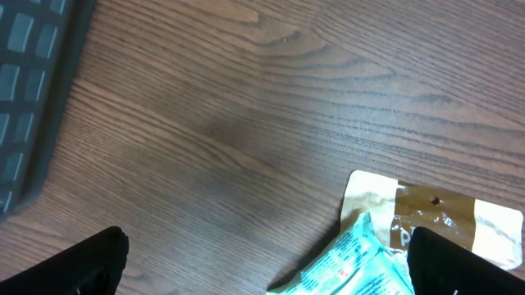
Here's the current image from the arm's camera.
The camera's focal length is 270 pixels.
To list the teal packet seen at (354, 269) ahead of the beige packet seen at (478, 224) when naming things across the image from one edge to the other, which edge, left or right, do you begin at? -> left
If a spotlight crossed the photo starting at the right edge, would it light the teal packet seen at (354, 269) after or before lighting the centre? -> before
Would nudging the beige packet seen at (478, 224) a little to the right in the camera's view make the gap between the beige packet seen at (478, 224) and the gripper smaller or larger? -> larger
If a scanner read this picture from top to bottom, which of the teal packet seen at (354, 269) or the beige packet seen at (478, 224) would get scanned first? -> the beige packet
